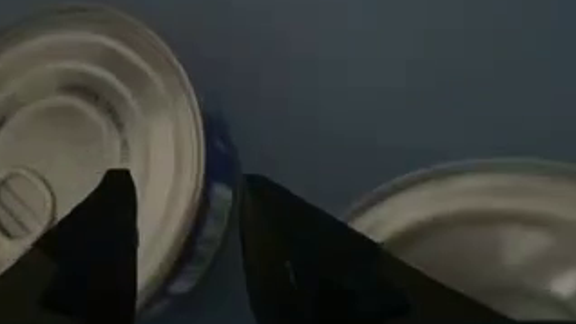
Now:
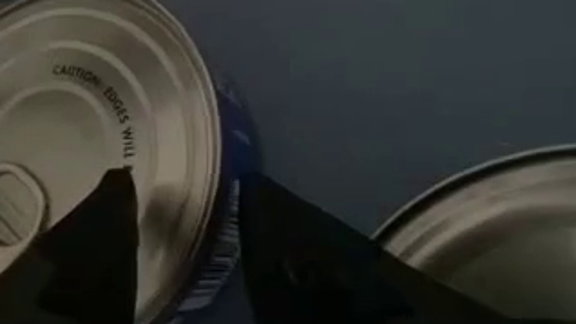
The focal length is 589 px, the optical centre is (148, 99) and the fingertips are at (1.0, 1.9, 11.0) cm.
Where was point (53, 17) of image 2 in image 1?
[58, 40]
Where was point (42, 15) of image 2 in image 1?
[48, 38]
